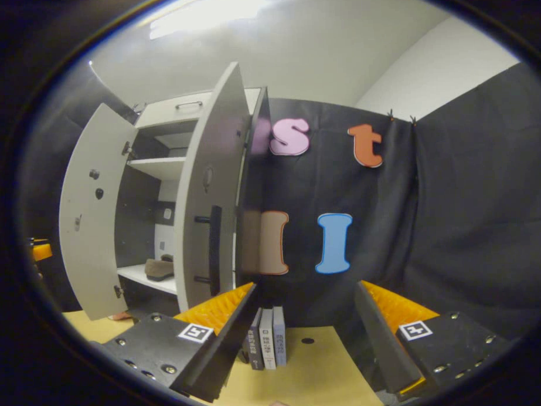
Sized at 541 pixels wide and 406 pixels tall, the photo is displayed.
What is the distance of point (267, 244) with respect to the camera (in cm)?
81.7

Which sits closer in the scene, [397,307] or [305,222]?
[397,307]

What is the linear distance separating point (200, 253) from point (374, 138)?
103.5 cm

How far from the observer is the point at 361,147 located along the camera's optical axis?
0.869m

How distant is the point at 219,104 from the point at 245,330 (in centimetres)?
36.0

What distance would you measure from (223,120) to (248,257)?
42.8cm

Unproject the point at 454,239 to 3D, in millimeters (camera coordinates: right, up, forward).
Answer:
(781, -180, 504)

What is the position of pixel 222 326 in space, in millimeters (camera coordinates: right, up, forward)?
(-31, -75, 80)

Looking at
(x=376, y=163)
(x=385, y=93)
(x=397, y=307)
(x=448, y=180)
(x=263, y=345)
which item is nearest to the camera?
(x=397, y=307)

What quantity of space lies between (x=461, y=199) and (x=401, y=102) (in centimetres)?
113.3

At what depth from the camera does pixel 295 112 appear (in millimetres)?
933

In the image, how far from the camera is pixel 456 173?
1.780ft

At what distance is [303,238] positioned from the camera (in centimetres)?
82.0

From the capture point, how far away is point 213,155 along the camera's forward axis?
0.312 metres

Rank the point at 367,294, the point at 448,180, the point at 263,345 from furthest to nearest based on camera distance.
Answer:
the point at 448,180, the point at 263,345, the point at 367,294

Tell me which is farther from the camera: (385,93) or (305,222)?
(385,93)

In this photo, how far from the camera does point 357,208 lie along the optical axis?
2.727ft

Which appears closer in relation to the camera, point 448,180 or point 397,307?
point 397,307

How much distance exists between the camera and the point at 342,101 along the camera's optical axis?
201.0 centimetres

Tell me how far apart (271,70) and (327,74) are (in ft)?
2.069

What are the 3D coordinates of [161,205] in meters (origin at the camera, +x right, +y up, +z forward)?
(-0.540, -0.007, 0.815)

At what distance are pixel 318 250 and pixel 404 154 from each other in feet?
2.632

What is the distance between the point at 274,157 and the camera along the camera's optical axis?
2.897 ft
